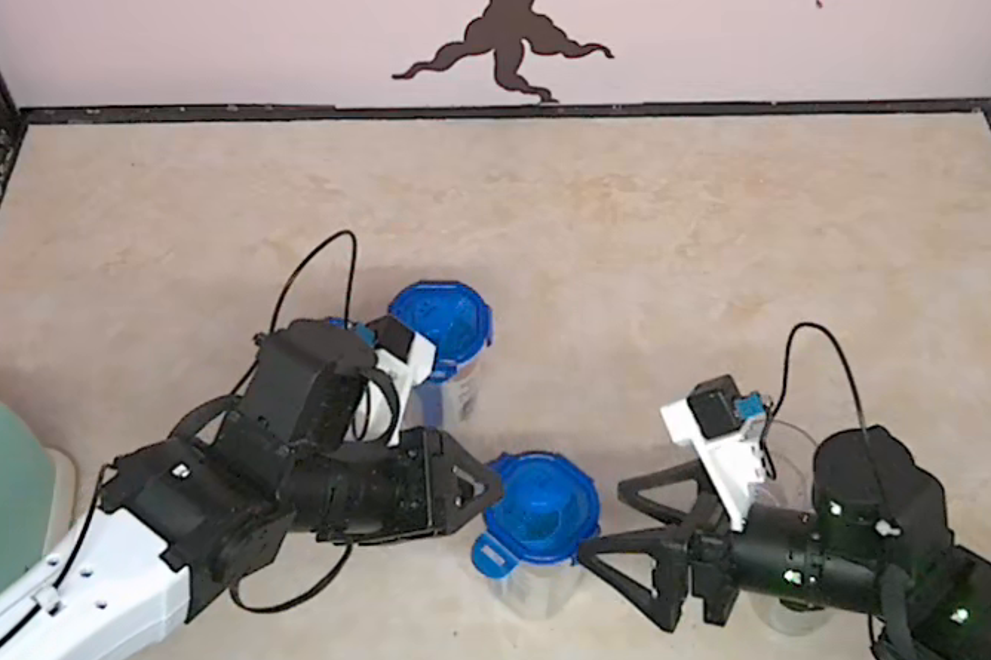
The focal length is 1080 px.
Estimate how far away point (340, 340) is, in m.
0.639
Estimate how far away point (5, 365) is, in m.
1.034
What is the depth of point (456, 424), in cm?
95.0
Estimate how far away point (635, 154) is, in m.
1.206
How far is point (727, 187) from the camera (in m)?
1.168
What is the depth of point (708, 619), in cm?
68.7
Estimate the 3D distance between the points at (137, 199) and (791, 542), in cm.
77.6
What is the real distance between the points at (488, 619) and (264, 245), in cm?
44.6
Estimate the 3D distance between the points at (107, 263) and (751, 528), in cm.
70.5
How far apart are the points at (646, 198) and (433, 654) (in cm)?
52.9
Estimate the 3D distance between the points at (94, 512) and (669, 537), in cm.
34.8
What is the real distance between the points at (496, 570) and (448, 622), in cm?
15.2
